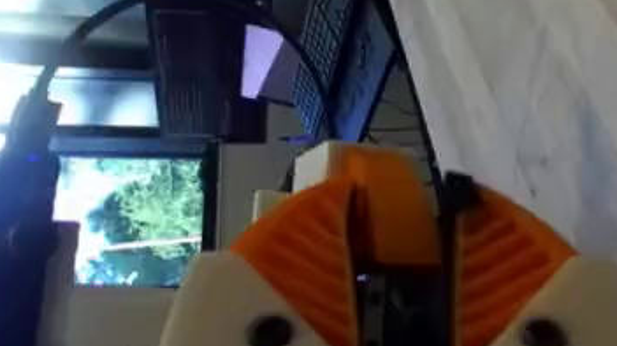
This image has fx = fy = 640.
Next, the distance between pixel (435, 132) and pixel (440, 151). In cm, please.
2.8 cm

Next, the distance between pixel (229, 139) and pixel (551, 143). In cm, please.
187.7 cm

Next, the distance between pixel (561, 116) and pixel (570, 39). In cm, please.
4.8 cm

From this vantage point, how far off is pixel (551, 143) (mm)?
397 mm

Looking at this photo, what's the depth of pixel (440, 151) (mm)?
614 mm

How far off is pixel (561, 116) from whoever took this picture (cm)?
38.4 cm

